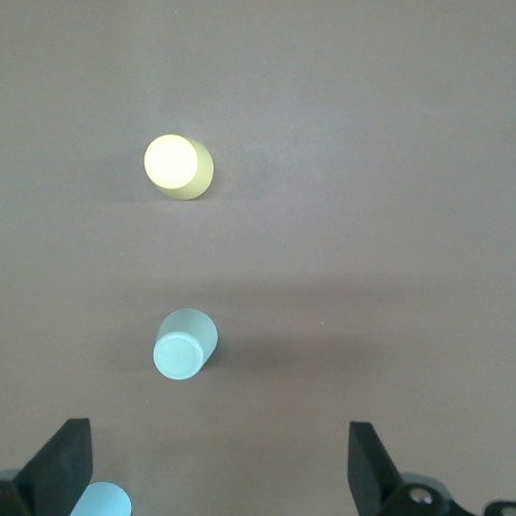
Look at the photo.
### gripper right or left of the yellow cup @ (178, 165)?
right

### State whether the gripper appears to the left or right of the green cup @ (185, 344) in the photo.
right

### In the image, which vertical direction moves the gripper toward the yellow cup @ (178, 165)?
up

